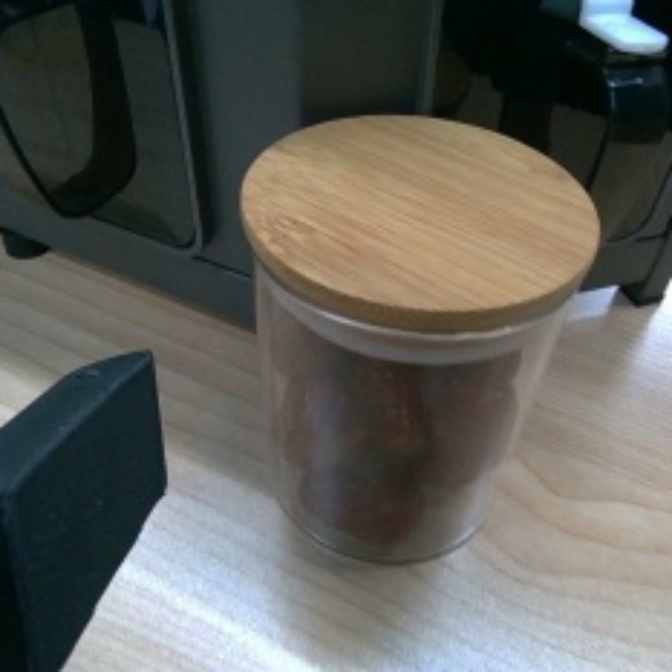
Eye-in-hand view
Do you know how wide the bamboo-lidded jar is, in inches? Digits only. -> 1.8
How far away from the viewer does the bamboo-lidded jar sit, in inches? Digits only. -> 3.5
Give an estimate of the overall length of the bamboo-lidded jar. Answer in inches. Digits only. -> 3.2
